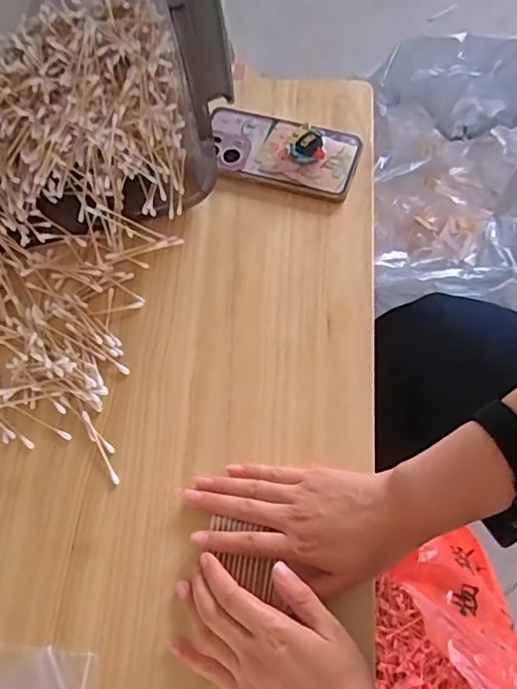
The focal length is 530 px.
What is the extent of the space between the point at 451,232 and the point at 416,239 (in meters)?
0.068

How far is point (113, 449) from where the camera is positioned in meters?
0.458

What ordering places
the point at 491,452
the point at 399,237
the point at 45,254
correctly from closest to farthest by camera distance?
the point at 491,452 → the point at 45,254 → the point at 399,237

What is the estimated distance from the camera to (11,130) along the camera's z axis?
21.89 inches

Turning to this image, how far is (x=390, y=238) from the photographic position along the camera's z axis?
40.86 inches

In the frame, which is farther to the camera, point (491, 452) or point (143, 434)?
point (143, 434)

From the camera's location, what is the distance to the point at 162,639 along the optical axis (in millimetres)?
389

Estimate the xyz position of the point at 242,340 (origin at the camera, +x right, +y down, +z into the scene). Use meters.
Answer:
(-0.014, 0.000, 0.496)

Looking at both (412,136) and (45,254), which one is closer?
(45,254)

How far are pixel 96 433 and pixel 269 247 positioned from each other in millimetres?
242

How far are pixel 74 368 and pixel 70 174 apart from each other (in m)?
0.203

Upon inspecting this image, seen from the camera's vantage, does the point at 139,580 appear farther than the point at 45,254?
No

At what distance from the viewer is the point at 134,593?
1.337 feet

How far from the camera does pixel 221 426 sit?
0.456 m

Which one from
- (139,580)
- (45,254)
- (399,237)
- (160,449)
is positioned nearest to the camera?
(139,580)

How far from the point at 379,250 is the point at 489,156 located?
327mm

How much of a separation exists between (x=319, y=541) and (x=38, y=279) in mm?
364

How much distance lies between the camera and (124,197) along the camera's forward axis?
548 mm

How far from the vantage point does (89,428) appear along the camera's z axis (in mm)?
464

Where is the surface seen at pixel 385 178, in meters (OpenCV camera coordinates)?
(0.244, -0.306, 1.055)

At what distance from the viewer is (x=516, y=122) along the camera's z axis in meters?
1.129

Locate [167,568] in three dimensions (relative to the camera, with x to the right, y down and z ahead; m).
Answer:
(-0.073, 0.183, 0.411)

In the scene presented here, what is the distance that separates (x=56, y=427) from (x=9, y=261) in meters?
0.179
